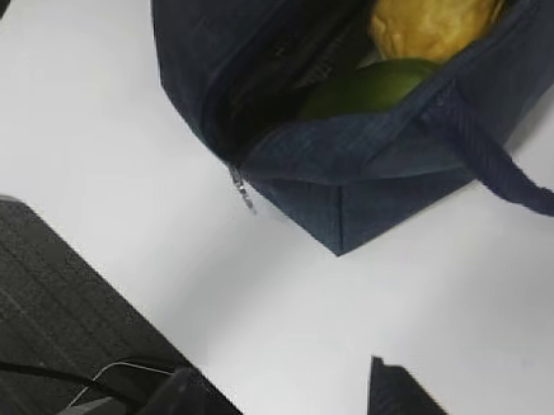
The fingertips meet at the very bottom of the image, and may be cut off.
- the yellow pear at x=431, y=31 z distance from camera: 11.8 inches
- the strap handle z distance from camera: 9.3 inches
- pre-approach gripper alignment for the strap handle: Right 2.6 inches, up 1.2 inches
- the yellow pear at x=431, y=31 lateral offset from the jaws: Right 2.9 inches
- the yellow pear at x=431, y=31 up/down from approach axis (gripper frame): Up 2.3 inches
